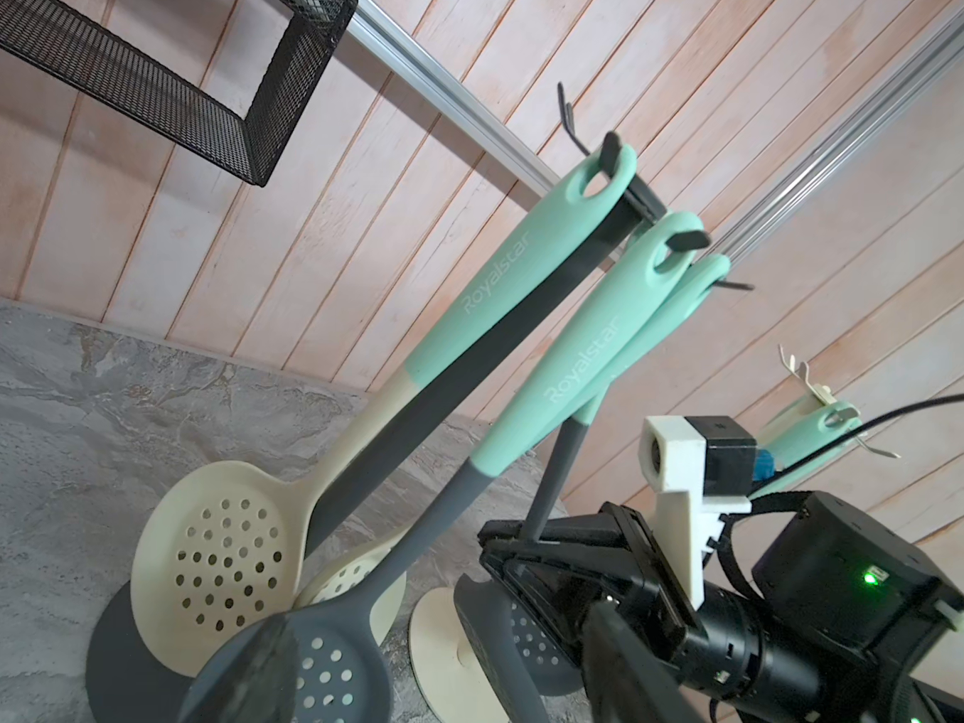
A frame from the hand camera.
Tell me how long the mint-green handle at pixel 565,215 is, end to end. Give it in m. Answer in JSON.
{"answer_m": 0.112}
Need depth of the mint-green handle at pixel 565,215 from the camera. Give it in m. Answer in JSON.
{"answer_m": 0.159}
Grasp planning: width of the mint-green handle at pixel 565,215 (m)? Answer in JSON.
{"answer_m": 0.019}
